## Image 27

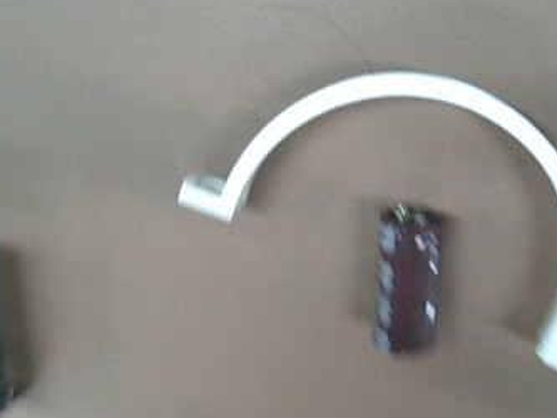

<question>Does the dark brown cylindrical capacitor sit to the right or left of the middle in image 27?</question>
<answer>right</answer>
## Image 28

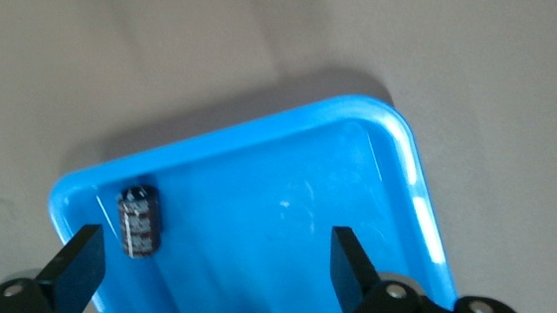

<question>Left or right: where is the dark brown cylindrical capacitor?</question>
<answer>left</answer>
